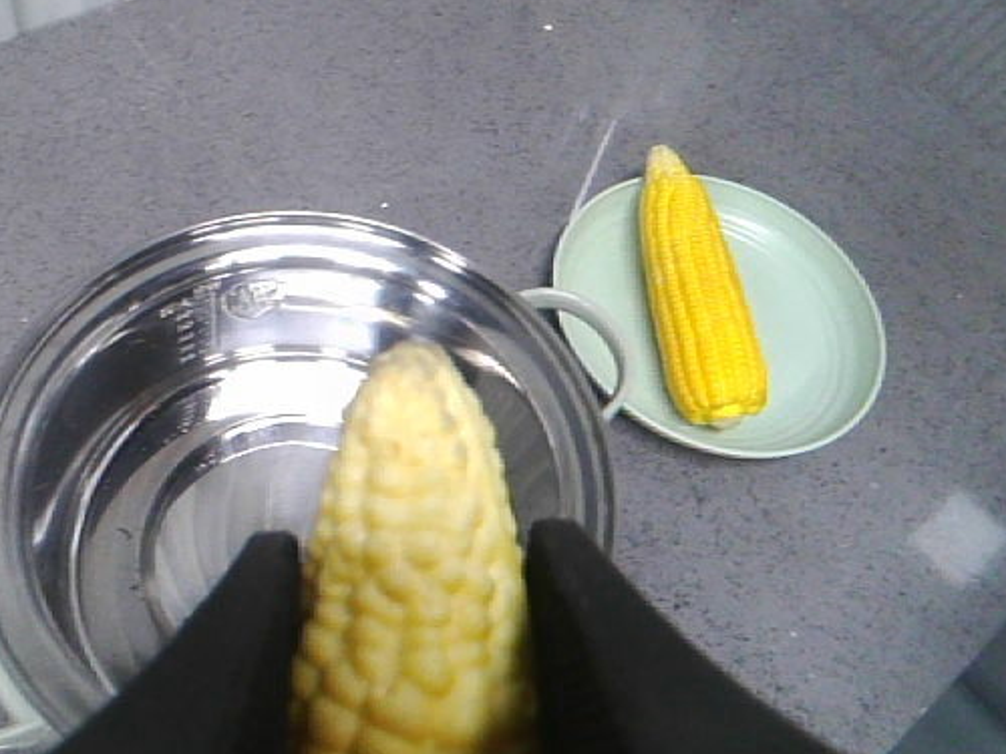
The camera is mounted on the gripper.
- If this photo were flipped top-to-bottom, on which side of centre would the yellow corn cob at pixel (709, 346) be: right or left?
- right
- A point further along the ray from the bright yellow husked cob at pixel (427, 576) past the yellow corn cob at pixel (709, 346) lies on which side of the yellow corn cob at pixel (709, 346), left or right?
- right
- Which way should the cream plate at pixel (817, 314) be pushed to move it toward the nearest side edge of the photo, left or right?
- right
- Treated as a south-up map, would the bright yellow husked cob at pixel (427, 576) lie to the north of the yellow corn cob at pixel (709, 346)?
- yes
